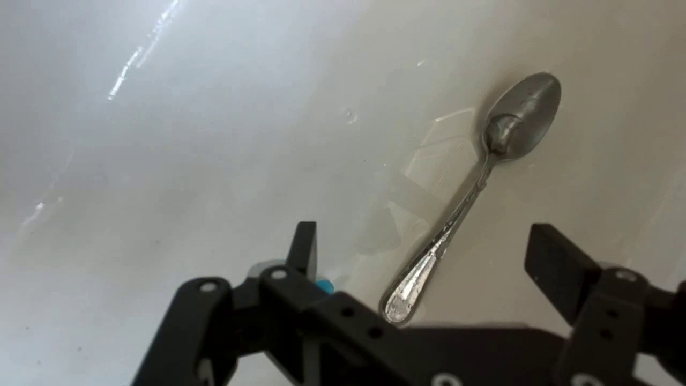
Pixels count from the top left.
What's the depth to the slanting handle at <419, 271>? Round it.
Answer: 0.27 metres.
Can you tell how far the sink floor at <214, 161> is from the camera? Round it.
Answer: 0.24 metres.
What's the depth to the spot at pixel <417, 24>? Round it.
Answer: 0.26 metres.
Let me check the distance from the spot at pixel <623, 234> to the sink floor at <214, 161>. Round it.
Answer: 0.30 metres.
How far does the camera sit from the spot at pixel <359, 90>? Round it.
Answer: 0.26 metres.
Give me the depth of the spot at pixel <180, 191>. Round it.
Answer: 0.24 metres.
